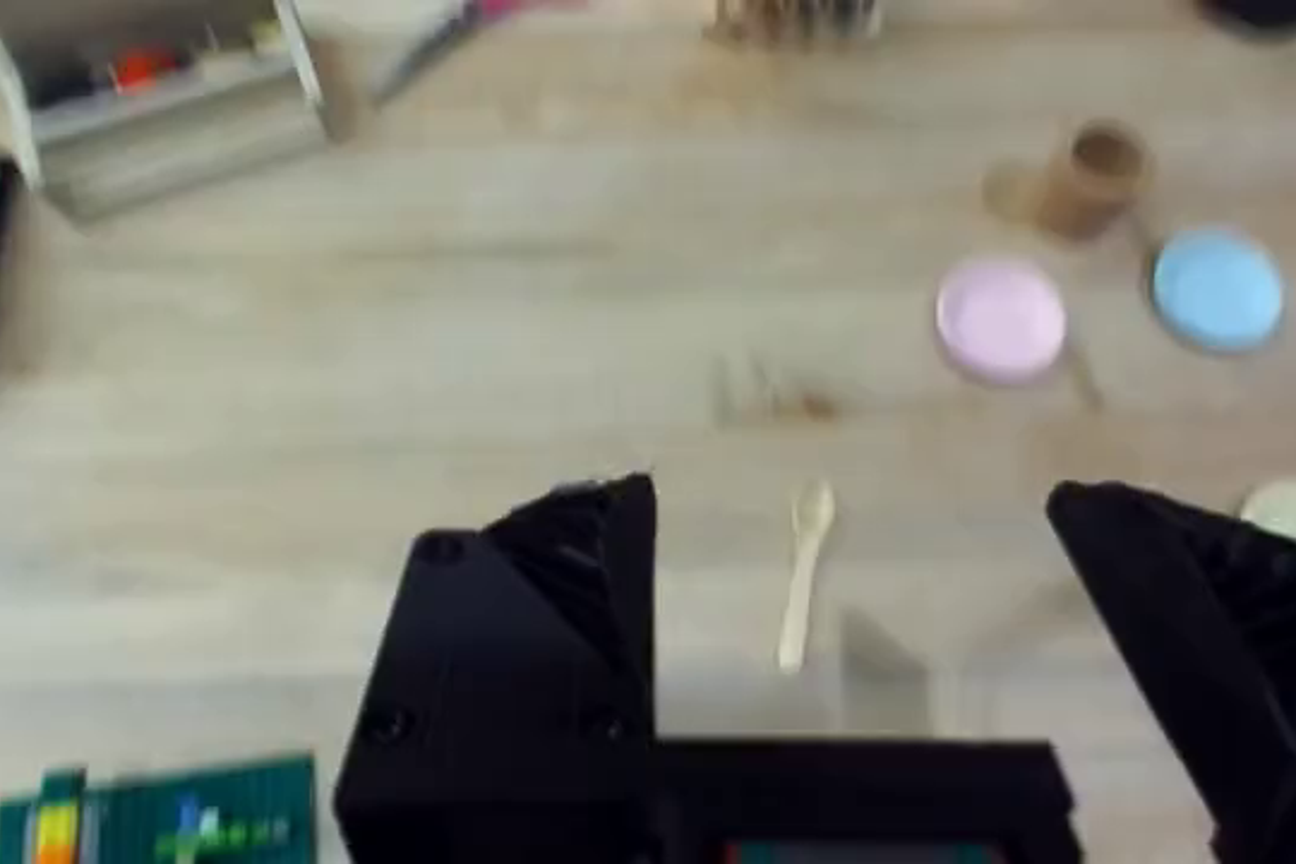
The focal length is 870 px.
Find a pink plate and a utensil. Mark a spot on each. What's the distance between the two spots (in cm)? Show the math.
Pink plate: pixel (1002, 322), depth ~ 54.6 cm
Utensil: pixel (805, 572), depth ~ 49.6 cm
Difference across the image ~ 19.8 cm
Depth difference = 54.6 - 49.6 = 5.0 cm
Distance = sqrt(difference across the image**2 + depth difference**2) = sqrt(19.8**2 + 5.0**2) = 20.4 cm
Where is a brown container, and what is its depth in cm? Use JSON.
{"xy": [1098, 176], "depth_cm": 56.1}
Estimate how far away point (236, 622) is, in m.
0.487
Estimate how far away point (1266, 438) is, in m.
0.528
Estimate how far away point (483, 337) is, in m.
0.545
